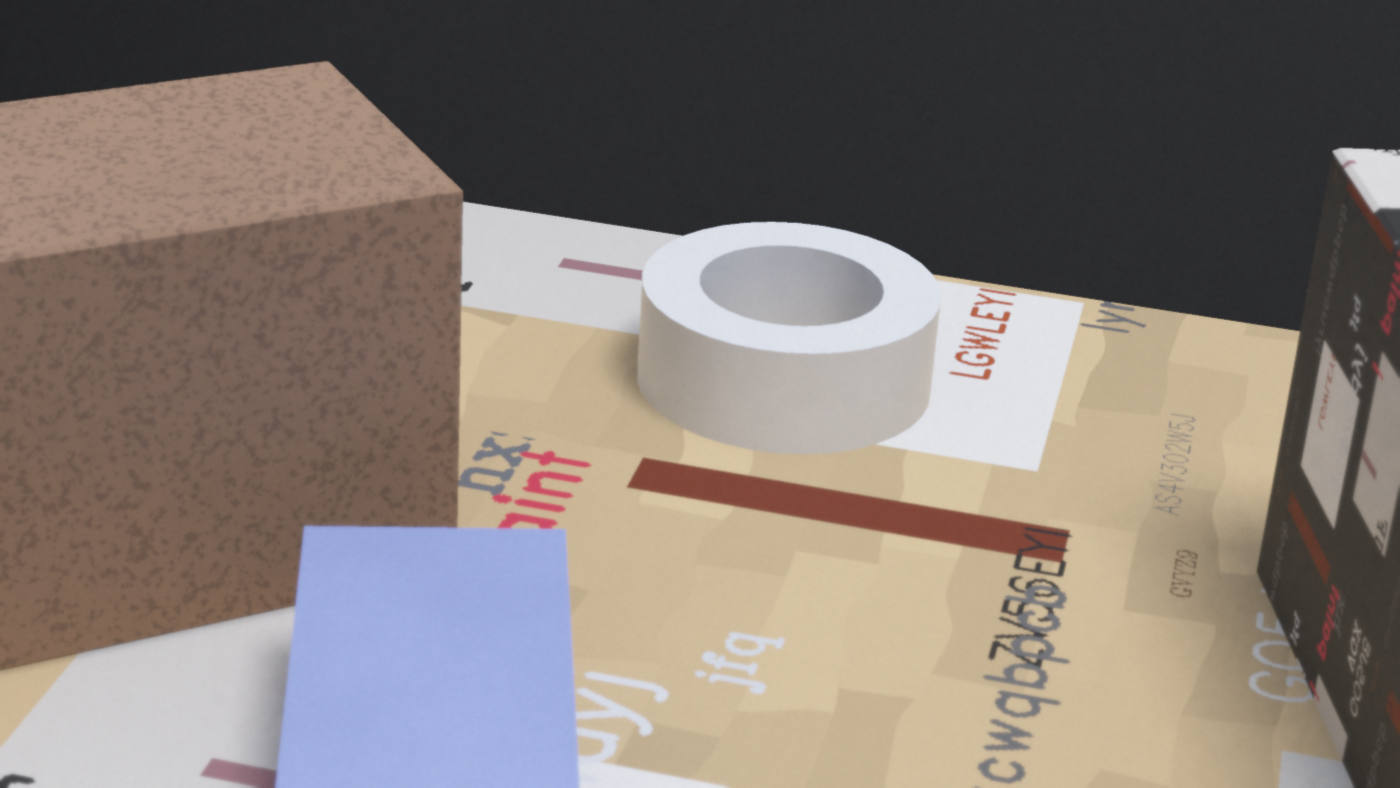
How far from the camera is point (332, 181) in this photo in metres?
0.38

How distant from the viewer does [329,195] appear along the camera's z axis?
375 mm

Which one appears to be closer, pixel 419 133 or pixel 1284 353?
pixel 1284 353

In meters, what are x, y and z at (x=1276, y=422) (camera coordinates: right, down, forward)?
(0.101, 0.005, 0.470)

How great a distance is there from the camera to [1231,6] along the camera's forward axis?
69.7cm

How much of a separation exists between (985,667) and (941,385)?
8.9cm

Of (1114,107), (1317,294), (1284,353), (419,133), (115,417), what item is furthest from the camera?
(419,133)

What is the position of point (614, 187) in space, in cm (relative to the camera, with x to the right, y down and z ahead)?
(-2.4, -5.9, 76.4)

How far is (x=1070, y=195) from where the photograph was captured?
0.73 metres

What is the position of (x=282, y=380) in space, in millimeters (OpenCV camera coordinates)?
(-59, -2, 381)

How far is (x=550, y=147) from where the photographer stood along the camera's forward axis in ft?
2.50

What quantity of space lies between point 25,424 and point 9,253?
0.083 ft

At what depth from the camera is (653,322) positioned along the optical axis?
0.46 metres

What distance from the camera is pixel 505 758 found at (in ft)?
1.08

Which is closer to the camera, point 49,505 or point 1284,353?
point 49,505

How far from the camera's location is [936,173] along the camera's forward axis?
738mm

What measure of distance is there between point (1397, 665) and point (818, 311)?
0.15 meters

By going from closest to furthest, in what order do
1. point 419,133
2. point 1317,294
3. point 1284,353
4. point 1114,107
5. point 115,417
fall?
1. point 115,417
2. point 1317,294
3. point 1284,353
4. point 1114,107
5. point 419,133

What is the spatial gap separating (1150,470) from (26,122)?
7.54 inches

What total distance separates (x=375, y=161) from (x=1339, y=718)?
0.16 metres

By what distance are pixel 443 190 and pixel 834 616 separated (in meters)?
0.09

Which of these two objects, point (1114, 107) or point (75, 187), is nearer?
point (75, 187)

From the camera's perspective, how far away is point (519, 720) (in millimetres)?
337
